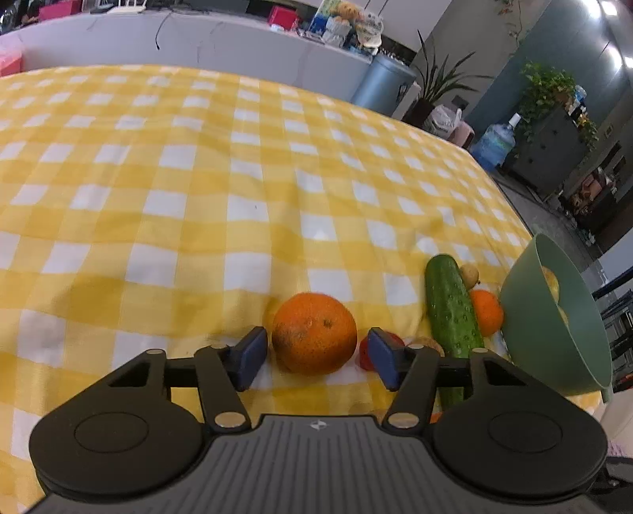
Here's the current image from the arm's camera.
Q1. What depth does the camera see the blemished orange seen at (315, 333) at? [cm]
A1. 14.4

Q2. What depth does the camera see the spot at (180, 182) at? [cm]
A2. 20.7

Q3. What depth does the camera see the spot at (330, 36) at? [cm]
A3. 130.2

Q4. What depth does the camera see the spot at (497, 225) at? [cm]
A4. 41.9

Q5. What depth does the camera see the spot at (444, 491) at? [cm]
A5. 3.8

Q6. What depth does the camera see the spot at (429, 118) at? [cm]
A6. 179.7

